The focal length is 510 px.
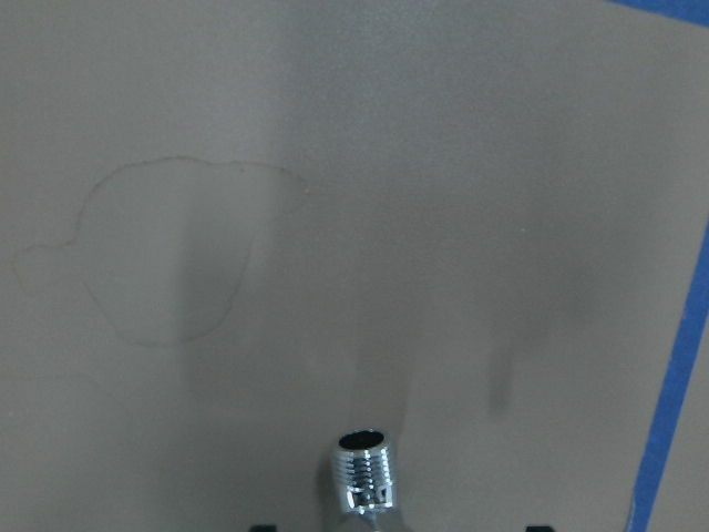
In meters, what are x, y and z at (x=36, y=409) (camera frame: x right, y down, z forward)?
(-0.118, 0.054, 0.188)

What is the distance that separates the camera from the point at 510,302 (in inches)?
7.52

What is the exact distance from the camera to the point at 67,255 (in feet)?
0.600

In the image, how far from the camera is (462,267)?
0.620 feet

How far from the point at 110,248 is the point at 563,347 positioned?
171 millimetres

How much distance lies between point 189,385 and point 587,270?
154mm

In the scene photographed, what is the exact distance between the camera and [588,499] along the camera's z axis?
0.655ft

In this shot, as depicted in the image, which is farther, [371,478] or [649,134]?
[649,134]

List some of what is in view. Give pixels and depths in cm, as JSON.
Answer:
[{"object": "chrome pipe", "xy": [363, 471], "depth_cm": 15.9}]

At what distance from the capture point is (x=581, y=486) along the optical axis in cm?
19.9

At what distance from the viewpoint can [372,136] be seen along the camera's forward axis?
0.183 metres

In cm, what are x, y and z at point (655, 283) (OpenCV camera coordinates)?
(11.3, 0.7, 19.3)

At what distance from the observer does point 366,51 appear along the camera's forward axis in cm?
18.0

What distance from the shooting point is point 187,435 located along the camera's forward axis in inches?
7.52

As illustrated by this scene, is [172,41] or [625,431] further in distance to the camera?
[625,431]

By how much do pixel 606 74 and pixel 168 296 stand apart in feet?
0.583

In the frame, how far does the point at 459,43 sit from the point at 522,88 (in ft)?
0.091
